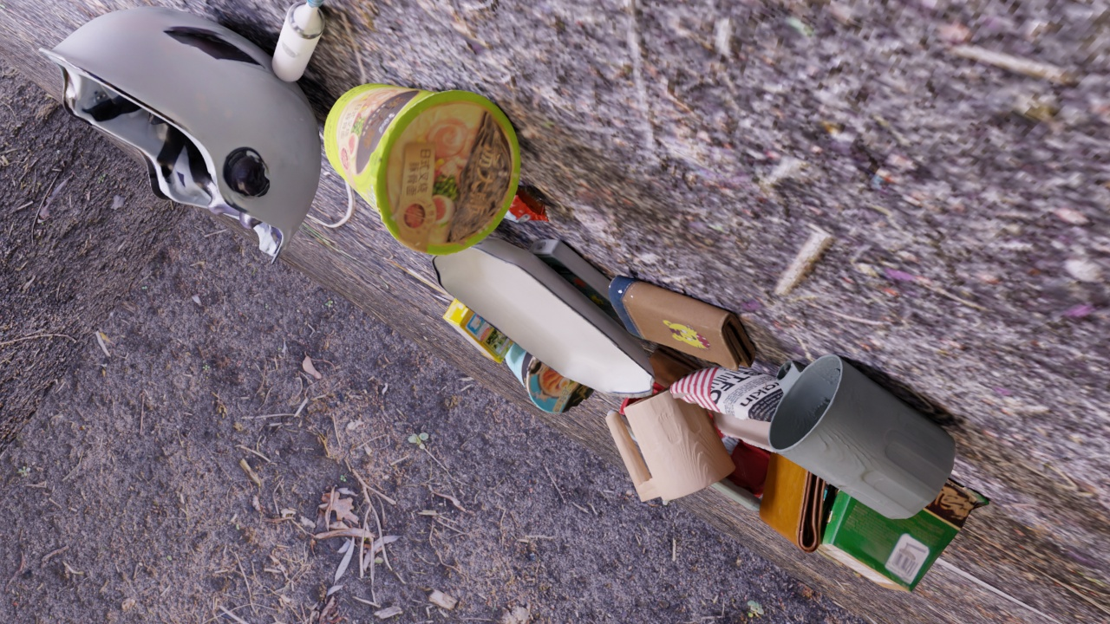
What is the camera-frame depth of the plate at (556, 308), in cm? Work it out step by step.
Edges: (459, 251), (650, 394)
Physical size across the view: about 24.0 cm
Size in the image = sqrt((650 - 459)^2 + (394 - 251)^2) = 239 px
Focal length: about 800 px
Depth = focal length * physical size / size in the image = 800 * 24.0 / 239 = 80.3 cm
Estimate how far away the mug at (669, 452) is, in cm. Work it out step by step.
Edges: (650, 396), (692, 493)
Physical size across the view: about 11.3 cm
Size in the image = sqrt((692 - 650)^2 + (493 - 396)^2) = 106 px
Depth = focal length * physical size / size in the image = 800 * 11.3 / 106 = 85.3 cm
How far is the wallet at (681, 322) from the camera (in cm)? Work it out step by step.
Edges: (608, 297), (755, 347)
Physical size across the view: about 13.3 cm
Size in the image = sqrt((755 - 608)^2 + (347 - 297)^2) = 155 px
Depth = focal length * physical size / size in the image = 800 * 13.3 / 155 = 68.6 cm
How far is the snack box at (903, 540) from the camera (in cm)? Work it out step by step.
Edges: (827, 514), (987, 504)
Physical size across the view: about 14.8 cm
Size in the image = sqrt((987 - 827)^2 + (514 - 504)^2) = 160 px
Depth = focal length * physical size / size in the image = 800 * 14.8 / 160 = 74.0 cm
